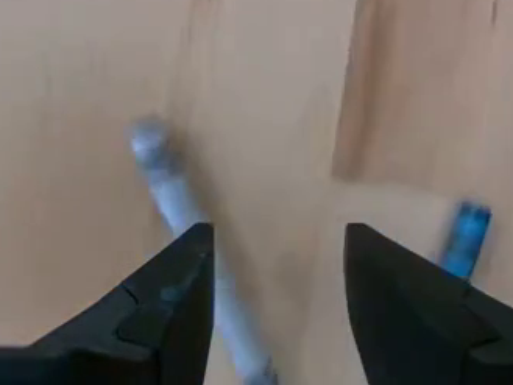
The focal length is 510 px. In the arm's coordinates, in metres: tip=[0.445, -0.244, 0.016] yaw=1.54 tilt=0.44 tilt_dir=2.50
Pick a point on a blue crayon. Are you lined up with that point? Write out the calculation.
Blue crayon: pixel (465, 239)
Going straight down, the gripper lands at: (257, 237)
Gap right in the image ≈ 0.059 m
Gap up in the image ≈ -0.002 m
Image right, in the arm's axes = (cos(yaw), sin(yaw)) = (cos(1.54), sin(1.54)) = (0.031, 1.000)
Image up, in the arm's axes = (-sin(yaw), cos(yaw)) = (-1.000, 0.031)
Move = gap right · image right + gap up · image up = 0.059 · (0.031, 1.000) + (-0.002) · (-1.000, 0.031) = (0.004, 0.059) m
New position = tip + move = (0.445, -0.244) + (0.004, 0.059) = (0.449, -0.185) m
Length of the move = √(0.004² + 0.059²) = 0.059 m
Lined up (within 0.02 m)? 0.059 ≥ 0.02, so no
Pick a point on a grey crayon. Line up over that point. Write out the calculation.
Grey crayon: pixel (180, 206)
Going straight down, the gripper lands at: (257, 237)
Gap right in the image ≈ -0.020 m
Gap up in the image ≈ 0.008 m
Image right, in the arm's axes = (cos(yaw), sin(yaw)) = (cos(1.54), sin(1.54)) = (0.031, 1.000)
Image up, in the arm's axes = (-sin(yaw), cos(yaw)) = (-1.000, 0.031)
Move = gap right · image right + gap up · image up = -0.020 · (0.031, 1.000) + 0.008 · (-1.000, 0.031) = (-0.009, -0.020) m
New position = tip + move = (0.445, -0.244) + (-0.009, -0.020) = (0.436, -0.264) m
Length of the move = √((-0.009)² + (-0.020)²) = 0.022 m
Lined up before the move (within 0.02 m)? 0.022 ≥ 0.02, so no
